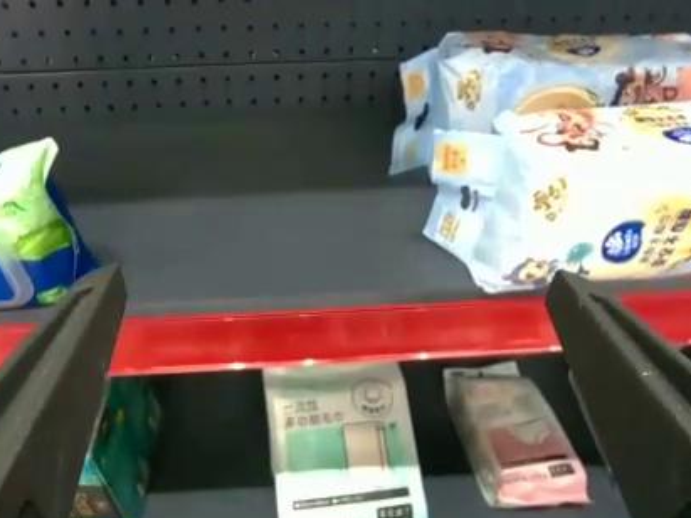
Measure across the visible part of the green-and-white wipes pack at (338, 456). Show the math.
True span ≈ 16.4 cm
Edges: (273, 464), (414, 448)
Apparent span = √((414 - 273)² + (464 - 448)²) = 142 px
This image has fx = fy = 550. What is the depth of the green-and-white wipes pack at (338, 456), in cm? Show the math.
Distance = focal length · true span / apparent span = 550 · 16.4 / 142 = 63.5 cm
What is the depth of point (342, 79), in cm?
54.6
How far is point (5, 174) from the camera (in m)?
0.306
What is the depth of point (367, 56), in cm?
53.3
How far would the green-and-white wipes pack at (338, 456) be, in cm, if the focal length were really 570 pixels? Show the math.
Distance = focal length · true span / apparent span = 570 · 16.4 / 142 = 65.8 cm
